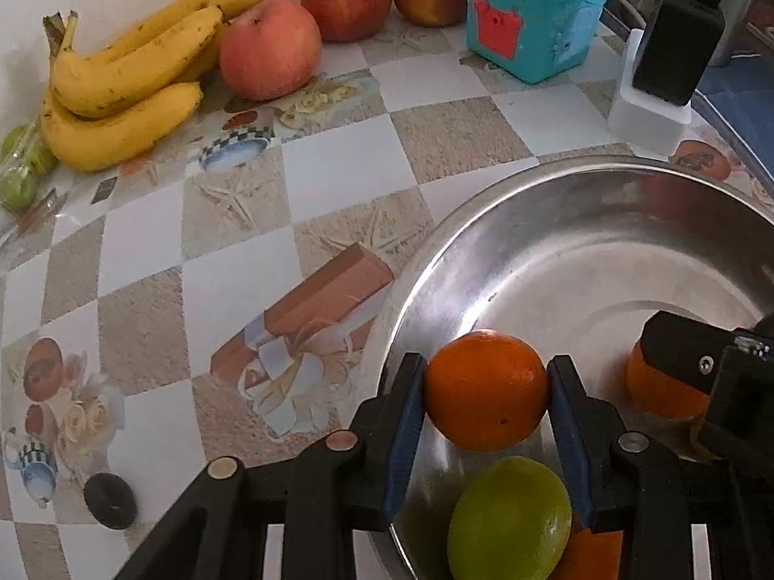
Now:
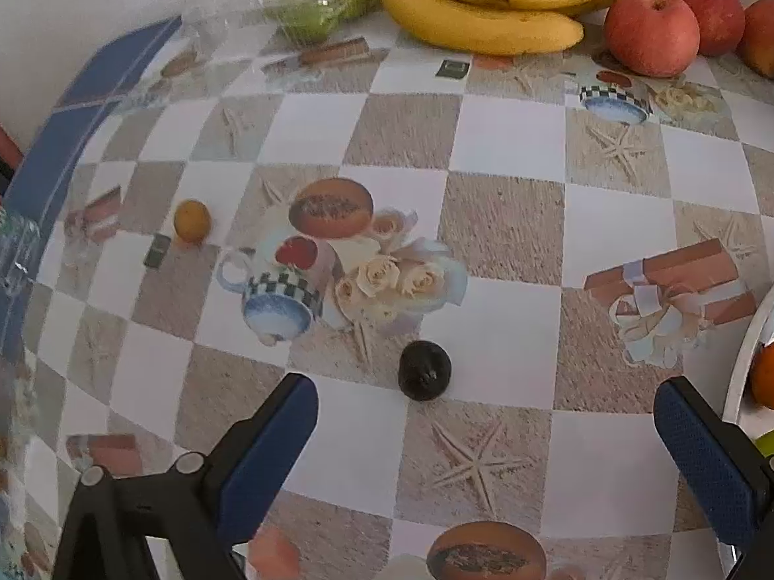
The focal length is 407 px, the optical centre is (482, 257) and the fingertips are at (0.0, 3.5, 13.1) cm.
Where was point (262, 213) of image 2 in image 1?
[12, 393]
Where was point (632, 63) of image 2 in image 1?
[251, 94]
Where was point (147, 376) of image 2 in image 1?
out of view
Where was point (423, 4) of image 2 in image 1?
[72, 138]
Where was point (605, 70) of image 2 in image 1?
[234, 115]
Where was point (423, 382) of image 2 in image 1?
[114, 513]
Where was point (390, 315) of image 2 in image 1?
[89, 455]
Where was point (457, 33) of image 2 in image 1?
[99, 152]
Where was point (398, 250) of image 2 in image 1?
[81, 392]
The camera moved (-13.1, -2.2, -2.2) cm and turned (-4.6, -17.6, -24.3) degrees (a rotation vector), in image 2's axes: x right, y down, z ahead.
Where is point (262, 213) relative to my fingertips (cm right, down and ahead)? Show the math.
Match in image 1: (12, 393)
Lens distortion: too large to triangulate
Estimated depth ≈ 22.1 cm
Right of the camera ≈ -13.4 cm
Down from the camera ≈ -2.7 cm
Offset = (right, down, depth) - fingertips = (-13.4, -2.7, 22.1) - (0.0, 3.5, 13.1) = (-13.4, -6.2, 9.0) cm
If I closed now, would that point be between the fingertips? no
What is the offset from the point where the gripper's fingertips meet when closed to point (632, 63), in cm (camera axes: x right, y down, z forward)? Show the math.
Match in image 1: (251, 94)
Lens distortion: too large to triangulate
Estimated depth ≈ 25.8 cm
Right of the camera ≈ 10.9 cm
Down from the camera ≈ -14.1 cm
Offset = (right, down, depth) - fingertips = (10.9, -14.1, 25.8) - (0.0, 3.5, 13.1) = (10.9, -17.6, 12.7) cm
If I closed now, would that point be between the fingertips? no
